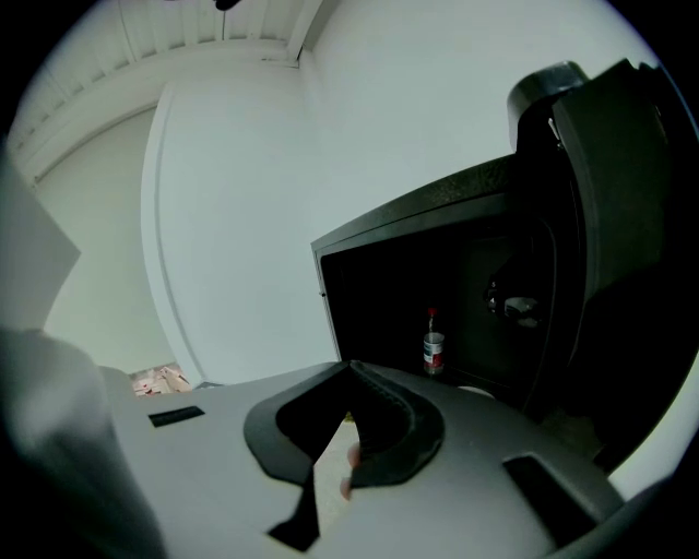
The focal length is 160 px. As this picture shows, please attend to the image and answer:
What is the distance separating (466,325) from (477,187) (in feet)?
1.38

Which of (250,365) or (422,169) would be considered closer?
(422,169)

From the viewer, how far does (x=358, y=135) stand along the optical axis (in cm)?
57.5

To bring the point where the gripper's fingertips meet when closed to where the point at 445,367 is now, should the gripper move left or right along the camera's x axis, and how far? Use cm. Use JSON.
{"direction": "right", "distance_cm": 30.8}

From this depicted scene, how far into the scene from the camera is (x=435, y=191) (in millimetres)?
100

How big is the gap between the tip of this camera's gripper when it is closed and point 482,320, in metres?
0.41

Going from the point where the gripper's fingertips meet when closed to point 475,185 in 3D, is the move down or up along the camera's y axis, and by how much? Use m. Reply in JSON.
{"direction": "up", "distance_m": 0.111}

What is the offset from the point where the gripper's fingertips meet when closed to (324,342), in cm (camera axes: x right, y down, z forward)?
(-13.6, 30.9, 82.3)

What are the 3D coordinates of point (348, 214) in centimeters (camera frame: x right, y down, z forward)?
(-0.1, -32.5, 77.4)

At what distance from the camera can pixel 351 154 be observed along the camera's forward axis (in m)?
0.65

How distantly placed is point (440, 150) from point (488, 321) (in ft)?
1.54

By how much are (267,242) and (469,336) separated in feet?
2.94

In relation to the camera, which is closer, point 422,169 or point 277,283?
point 422,169

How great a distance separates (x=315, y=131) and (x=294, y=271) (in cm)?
89.7

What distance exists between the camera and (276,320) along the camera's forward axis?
0.80 meters

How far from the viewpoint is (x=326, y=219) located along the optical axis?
0.90m

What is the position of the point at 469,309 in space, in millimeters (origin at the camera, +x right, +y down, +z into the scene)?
(307, 74, 365)

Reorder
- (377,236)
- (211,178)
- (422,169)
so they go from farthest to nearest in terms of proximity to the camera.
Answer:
(211,178), (422,169), (377,236)

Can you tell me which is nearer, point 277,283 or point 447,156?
point 447,156

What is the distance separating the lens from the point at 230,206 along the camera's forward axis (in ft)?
2.19

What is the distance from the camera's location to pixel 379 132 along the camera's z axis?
1.603 ft

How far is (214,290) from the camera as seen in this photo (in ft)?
2.16

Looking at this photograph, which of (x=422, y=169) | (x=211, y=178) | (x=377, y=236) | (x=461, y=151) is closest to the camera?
(x=377, y=236)

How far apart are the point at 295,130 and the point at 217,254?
0.85 meters

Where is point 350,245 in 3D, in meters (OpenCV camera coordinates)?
(0.001, -0.047, 0.212)

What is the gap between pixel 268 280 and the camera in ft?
2.55

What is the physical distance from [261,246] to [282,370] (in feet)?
2.23
